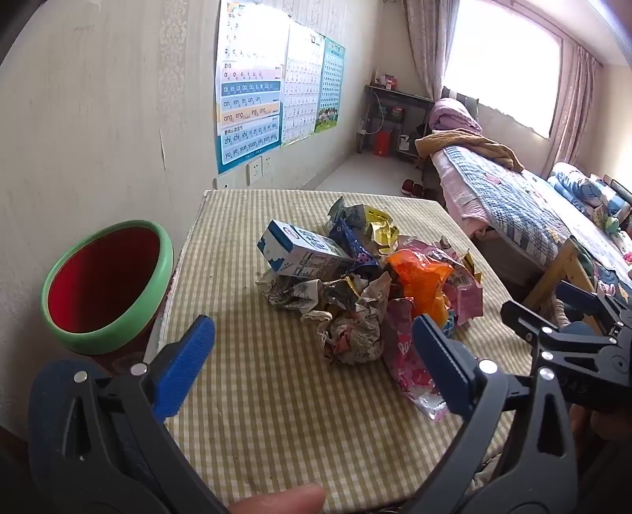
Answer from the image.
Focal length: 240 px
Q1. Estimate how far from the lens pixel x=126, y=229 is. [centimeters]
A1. 32.9 cm.

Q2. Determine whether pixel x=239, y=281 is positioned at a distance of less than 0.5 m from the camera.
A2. Yes.

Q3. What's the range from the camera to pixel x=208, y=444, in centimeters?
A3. 14.5 cm.

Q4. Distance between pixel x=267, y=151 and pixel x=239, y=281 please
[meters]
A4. 0.755 m.

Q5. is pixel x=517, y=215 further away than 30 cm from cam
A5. Yes.

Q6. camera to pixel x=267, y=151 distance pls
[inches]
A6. 36.0 in.

